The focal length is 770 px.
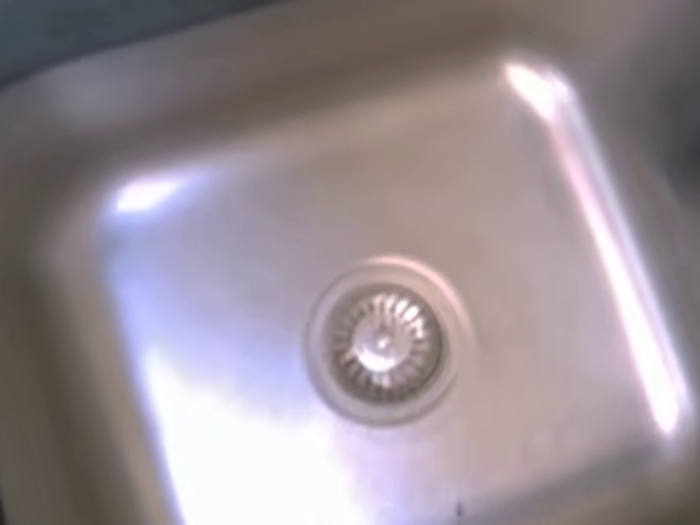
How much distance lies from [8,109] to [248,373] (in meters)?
0.253

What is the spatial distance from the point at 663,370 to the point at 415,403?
19.2 centimetres

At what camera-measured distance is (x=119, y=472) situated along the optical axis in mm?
528

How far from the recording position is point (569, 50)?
55.3cm

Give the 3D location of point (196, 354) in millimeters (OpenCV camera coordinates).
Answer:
(-109, 66, 556)

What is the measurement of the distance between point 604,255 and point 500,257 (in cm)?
8.2

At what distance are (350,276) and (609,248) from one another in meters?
0.202

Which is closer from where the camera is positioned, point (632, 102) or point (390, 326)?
point (632, 102)

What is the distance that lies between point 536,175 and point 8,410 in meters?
0.403

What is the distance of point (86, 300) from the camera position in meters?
0.545

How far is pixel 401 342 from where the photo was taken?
57.6 centimetres

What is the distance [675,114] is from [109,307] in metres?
0.403

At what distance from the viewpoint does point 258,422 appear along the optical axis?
557 millimetres

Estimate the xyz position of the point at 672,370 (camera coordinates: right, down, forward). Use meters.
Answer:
(0.246, 0.083, 0.577)

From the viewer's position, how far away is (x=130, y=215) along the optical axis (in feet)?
1.828

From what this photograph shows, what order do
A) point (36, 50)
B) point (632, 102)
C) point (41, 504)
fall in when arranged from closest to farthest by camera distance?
point (36, 50), point (41, 504), point (632, 102)

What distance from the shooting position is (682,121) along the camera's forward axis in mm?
480

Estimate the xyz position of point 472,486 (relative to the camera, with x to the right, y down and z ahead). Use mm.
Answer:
(91, 166, 567)

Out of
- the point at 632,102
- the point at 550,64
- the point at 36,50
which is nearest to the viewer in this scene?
the point at 36,50

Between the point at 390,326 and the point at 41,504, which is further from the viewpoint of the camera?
the point at 390,326

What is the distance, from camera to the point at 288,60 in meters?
0.474

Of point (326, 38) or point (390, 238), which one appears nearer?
point (326, 38)

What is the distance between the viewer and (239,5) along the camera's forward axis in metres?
0.387
